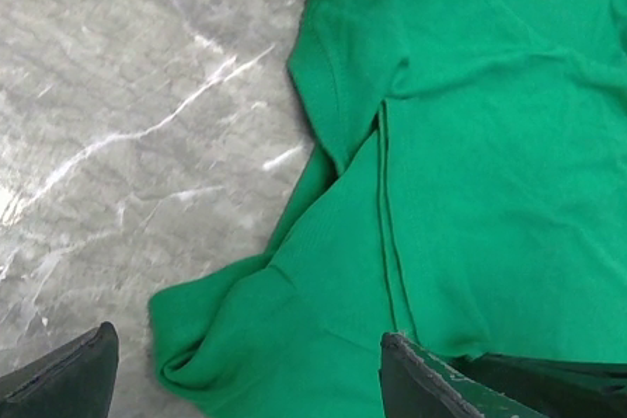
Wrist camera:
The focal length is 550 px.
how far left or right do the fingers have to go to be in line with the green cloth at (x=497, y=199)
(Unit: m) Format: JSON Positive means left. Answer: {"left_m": -0.141}
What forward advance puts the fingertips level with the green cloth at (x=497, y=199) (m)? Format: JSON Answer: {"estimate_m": 0.166}
